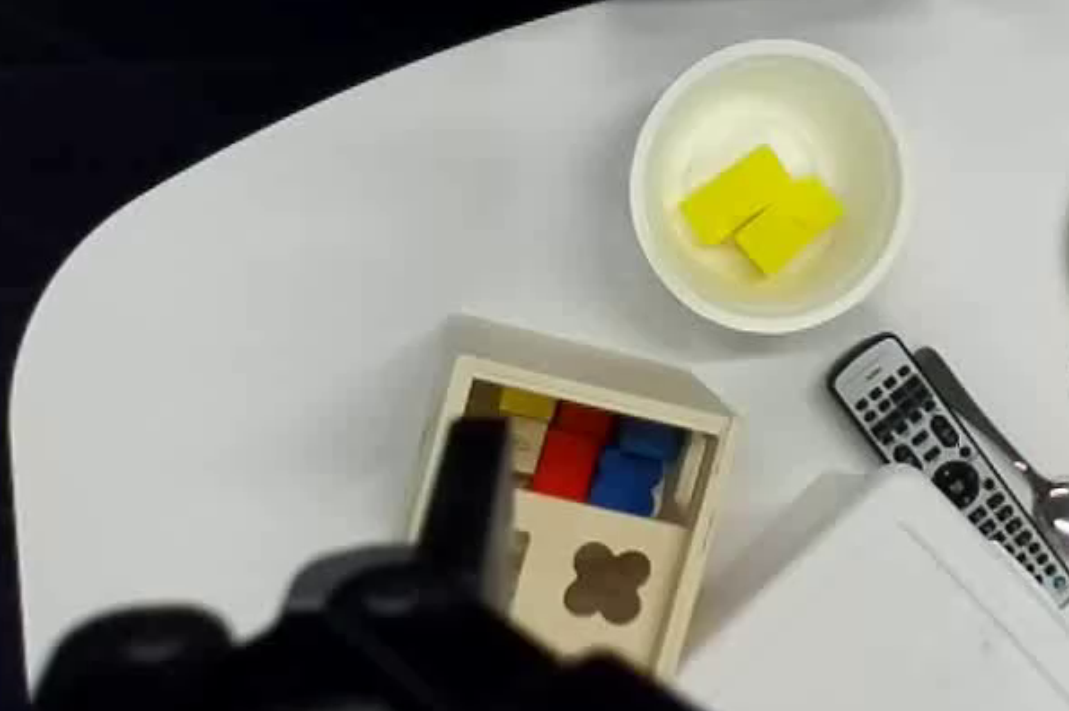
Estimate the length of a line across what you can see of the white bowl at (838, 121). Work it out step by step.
Real span ≈ 15.5 cm
Opposite edges: (767, 42), (767, 334)
Span in pixels = 334 − 42 = 292 px
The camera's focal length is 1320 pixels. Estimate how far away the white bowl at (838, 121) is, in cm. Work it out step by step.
Distance = focal length × real span / span in pixels = 1320 × 15.5 / 292 = 70.1 cm
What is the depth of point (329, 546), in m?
0.727
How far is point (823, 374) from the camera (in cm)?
75.2
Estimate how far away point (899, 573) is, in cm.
69.7
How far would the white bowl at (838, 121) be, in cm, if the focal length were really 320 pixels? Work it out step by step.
Distance = focal length × real span / span in pixels = 320 × 15.5 / 292 = 17.0 cm
